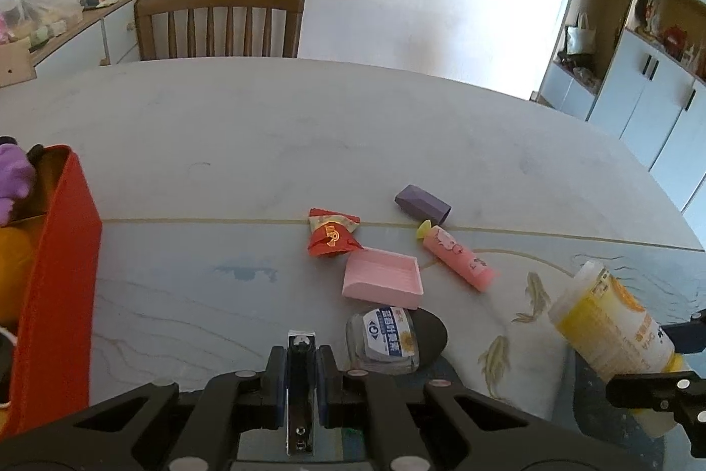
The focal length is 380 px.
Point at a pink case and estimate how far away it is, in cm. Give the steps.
Location: (378, 276)
Edges: (345, 270), (422, 284)
Size in pixels = sqrt((422 - 345)^2 + (284 - 270)^2) = 78 px
True size ≈ 4.4 cm
Depth = focal length * true size / size in pixels = 380 * 4.4 / 78 = 21.4 cm
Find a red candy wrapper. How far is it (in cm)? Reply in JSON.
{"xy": [330, 228], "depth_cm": 21.5}
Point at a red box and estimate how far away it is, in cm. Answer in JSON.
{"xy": [52, 353], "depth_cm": 13.2}
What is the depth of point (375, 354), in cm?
17.4
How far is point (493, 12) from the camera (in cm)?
86.5
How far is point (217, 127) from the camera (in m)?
0.32
